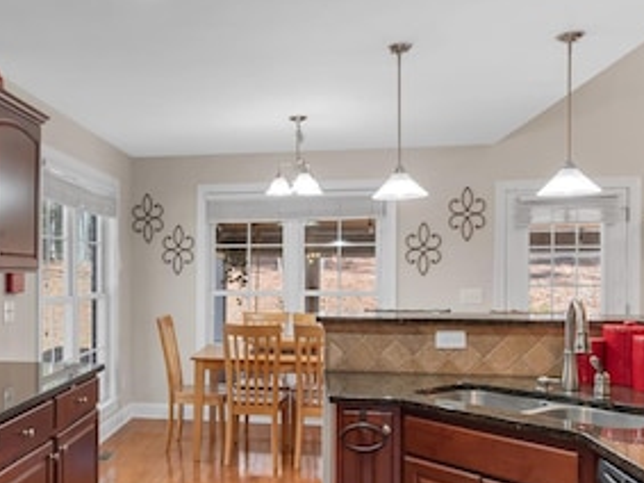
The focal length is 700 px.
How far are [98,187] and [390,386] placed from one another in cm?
346

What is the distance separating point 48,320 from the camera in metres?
4.50

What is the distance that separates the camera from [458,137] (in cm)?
609

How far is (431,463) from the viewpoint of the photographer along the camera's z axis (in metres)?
2.47

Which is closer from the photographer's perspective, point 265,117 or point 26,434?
point 26,434

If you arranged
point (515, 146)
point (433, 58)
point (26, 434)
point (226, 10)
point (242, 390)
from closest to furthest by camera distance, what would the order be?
point (26, 434)
point (226, 10)
point (433, 58)
point (242, 390)
point (515, 146)

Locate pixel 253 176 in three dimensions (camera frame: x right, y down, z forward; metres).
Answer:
(-0.64, -0.58, 6.47)

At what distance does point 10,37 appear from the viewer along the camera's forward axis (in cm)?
316

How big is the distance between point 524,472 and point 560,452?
13 centimetres

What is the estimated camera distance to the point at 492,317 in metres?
3.25

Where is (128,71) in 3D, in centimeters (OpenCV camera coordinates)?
(-106, -93, 381)

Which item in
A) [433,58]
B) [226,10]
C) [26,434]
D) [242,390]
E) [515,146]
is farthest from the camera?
[515,146]

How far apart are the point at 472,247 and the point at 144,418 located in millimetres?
3238

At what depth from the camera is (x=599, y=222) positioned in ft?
20.9

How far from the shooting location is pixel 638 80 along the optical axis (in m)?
6.34

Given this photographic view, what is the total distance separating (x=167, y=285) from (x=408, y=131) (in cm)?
246

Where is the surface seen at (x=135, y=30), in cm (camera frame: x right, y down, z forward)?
(-86, -96, 320)

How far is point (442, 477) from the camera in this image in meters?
2.43

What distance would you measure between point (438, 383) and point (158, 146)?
3781mm

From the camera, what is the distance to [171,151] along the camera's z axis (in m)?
6.21

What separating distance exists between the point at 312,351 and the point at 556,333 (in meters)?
1.83

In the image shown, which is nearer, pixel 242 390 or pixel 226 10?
pixel 226 10

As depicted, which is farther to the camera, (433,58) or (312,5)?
(433,58)
